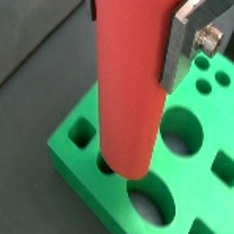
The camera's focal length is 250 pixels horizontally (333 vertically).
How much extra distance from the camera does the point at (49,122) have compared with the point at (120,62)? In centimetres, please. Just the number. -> 20.3
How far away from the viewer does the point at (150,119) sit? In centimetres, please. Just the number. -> 17.3
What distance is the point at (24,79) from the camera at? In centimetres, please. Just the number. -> 37.0
